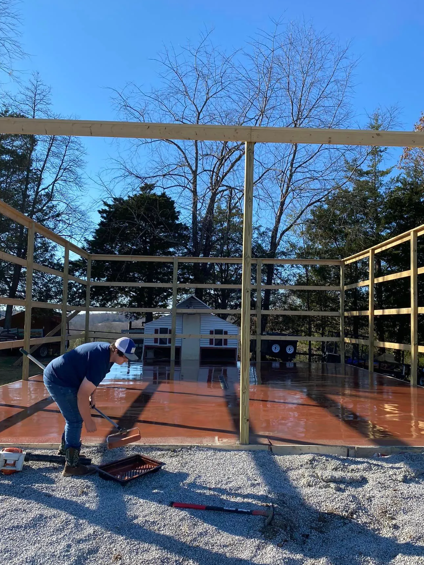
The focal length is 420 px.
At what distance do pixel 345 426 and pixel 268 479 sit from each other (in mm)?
1597

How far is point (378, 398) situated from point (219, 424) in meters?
2.73

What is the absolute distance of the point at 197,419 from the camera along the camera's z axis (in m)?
4.35

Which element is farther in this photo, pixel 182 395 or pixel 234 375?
pixel 234 375

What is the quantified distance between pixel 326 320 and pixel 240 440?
539 inches

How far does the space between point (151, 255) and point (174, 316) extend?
8.28 meters

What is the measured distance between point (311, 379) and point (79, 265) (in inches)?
441

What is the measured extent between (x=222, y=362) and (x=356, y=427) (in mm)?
5929

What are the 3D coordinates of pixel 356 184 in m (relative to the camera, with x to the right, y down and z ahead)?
(4.88, -3.29, 14.33)

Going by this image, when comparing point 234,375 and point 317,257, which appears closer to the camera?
point 234,375

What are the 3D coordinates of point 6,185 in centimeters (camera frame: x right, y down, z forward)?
(-762, -359, 1605)

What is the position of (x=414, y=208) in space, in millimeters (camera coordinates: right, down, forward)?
(7212, -2630, 15109)

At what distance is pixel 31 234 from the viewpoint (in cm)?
637

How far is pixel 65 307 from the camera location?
776 cm

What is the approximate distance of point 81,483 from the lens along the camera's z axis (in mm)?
2820

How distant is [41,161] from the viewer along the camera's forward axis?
16.9m

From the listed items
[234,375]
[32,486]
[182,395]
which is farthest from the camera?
[234,375]

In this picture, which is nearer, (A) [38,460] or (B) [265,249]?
(A) [38,460]

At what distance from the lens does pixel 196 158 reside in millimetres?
14424

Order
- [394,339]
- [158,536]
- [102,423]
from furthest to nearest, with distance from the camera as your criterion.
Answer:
[394,339], [102,423], [158,536]

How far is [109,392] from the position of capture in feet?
19.0

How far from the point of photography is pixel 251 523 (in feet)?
7.68

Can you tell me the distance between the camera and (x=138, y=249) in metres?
16.7
